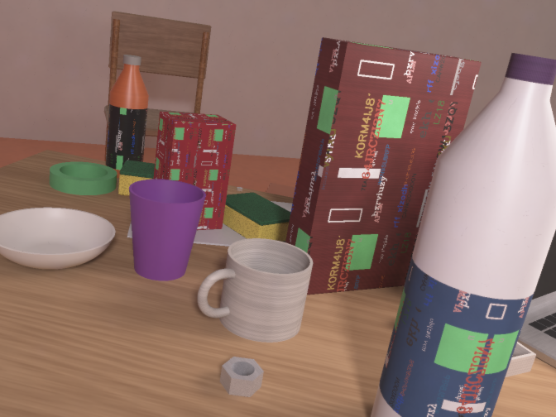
Check which of the cup at (164, 226) and pixel (410, 348) is farther from the camera. Answer: The more distant is the cup at (164, 226).
Please tell me the depth of pixel (328, 59) as seen from the camera. Answer: Approximately 617 mm.
Of the mug at (261, 293) and the bottle at (478, 253), which is a longer way from the camera? Answer: The mug is farther.
In this picture, how far from the camera is the sponge at (256, 217)? Answer: About 800 mm.
